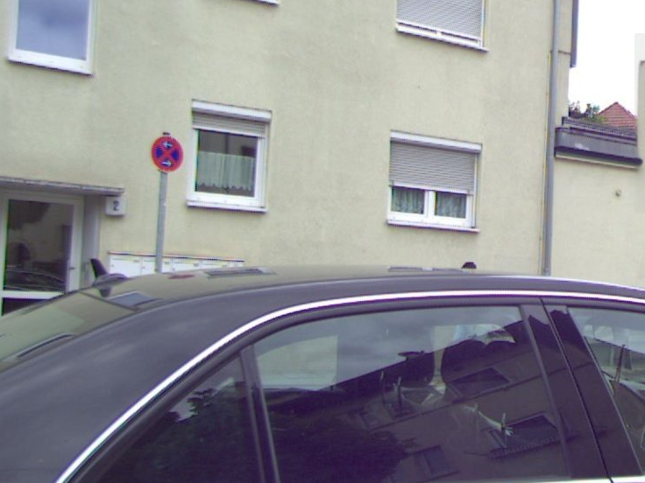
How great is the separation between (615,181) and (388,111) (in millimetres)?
4605

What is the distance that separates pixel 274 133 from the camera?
13.1 metres

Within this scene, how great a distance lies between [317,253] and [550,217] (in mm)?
4281

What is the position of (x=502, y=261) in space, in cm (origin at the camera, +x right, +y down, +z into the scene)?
(299, 32, 1431)

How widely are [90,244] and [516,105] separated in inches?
274

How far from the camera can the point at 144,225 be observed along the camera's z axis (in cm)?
1250

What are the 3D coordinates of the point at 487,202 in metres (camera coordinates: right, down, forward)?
(2.73, -0.63, 14.23)

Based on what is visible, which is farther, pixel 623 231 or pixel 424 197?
pixel 623 231

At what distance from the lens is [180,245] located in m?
12.6

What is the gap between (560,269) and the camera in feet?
48.4

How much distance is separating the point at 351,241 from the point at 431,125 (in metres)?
2.24

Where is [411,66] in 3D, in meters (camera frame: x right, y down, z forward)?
(1.42, -2.69, 13.88)

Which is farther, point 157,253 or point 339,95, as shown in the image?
point 339,95

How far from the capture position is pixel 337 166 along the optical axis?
13396mm

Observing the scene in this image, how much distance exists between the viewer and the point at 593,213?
49.2ft

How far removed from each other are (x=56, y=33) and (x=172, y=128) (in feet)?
17.6

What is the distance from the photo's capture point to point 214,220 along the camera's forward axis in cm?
1281

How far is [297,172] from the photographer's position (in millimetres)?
13182

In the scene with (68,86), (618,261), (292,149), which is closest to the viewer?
(68,86)

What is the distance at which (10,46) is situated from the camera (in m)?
12.2

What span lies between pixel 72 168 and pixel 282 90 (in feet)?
9.77

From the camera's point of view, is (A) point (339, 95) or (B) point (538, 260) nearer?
(A) point (339, 95)

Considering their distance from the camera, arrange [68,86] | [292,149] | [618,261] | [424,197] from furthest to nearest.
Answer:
1. [618,261]
2. [424,197]
3. [292,149]
4. [68,86]
